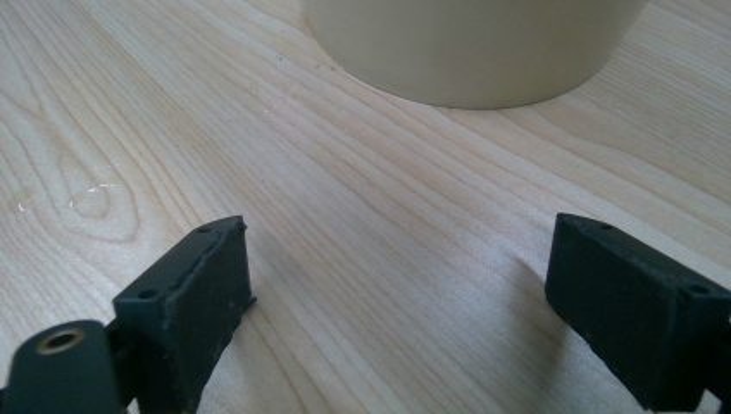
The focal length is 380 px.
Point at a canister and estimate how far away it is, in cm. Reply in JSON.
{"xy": [474, 47], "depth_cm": 11.3}
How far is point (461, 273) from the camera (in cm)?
10.4
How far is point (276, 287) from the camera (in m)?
0.103
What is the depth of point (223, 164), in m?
0.122
